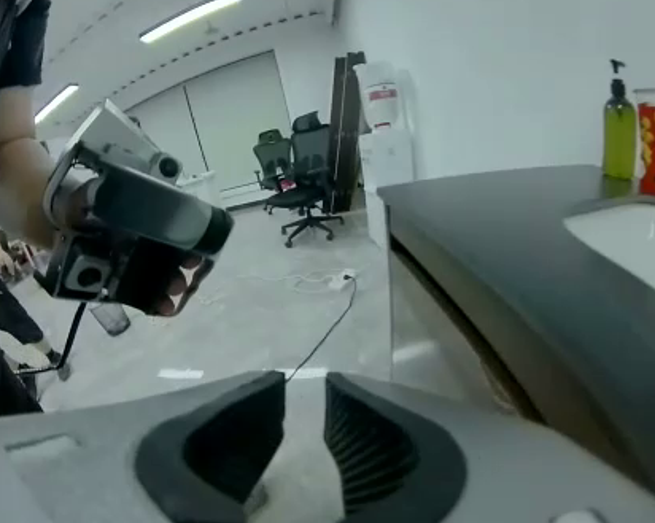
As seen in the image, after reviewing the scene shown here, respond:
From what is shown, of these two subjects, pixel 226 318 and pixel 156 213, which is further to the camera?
pixel 226 318

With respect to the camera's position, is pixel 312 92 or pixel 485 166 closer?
pixel 485 166

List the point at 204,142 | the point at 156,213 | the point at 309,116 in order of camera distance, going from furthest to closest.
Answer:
the point at 204,142 > the point at 309,116 > the point at 156,213

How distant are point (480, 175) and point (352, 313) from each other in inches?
39.69

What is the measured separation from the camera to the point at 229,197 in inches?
157.10

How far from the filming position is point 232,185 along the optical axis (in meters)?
3.974

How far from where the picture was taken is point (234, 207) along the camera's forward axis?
3.974 meters

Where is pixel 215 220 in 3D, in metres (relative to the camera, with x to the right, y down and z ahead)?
(-0.052, -0.019, 0.103)

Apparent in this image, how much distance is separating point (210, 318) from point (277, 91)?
364.0 centimetres

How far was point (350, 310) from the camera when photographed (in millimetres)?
1255

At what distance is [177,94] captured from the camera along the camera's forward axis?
314.8 centimetres

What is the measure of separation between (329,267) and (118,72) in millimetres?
4455

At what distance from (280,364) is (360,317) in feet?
1.496

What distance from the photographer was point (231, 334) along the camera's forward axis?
3.923 ft

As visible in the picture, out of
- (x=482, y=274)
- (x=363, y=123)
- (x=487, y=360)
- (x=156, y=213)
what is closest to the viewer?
(x=156, y=213)

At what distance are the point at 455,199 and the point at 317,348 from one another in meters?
0.953

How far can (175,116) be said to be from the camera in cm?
332.9

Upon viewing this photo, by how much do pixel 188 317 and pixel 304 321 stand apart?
0.787m

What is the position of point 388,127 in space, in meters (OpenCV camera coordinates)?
(0.416, -0.866, 1.432)

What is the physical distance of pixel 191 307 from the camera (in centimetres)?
146.0

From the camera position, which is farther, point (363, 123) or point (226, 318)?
point (363, 123)

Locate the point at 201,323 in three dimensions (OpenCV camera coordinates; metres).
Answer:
(-0.756, 0.383, 1.305)

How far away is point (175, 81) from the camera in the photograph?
2.950 metres
